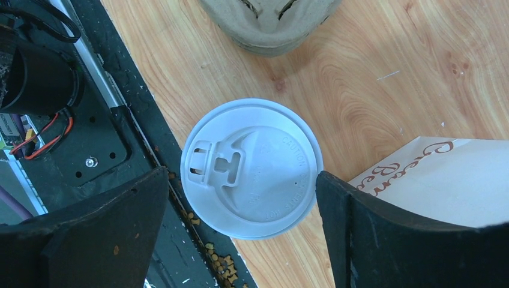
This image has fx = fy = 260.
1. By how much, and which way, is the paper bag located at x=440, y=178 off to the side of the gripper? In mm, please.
Right 127 millimetres.
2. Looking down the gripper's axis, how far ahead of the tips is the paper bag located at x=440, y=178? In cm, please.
0.6 centimetres.
